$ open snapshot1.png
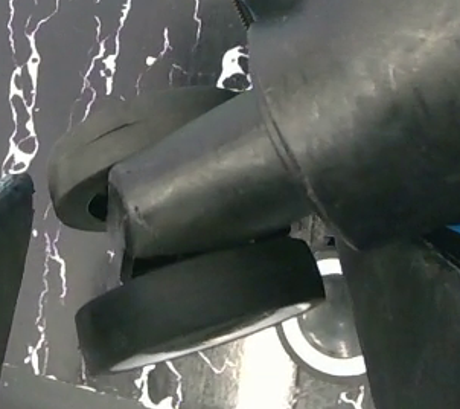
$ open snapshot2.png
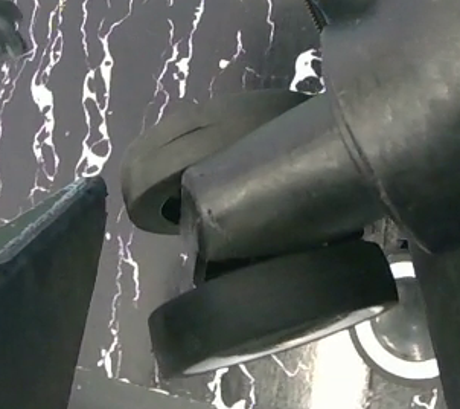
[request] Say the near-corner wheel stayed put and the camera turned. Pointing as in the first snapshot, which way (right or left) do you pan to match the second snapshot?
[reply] Left.
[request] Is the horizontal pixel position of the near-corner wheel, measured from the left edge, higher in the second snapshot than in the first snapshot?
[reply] Yes.
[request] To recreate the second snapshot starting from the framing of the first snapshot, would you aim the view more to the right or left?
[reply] Left.
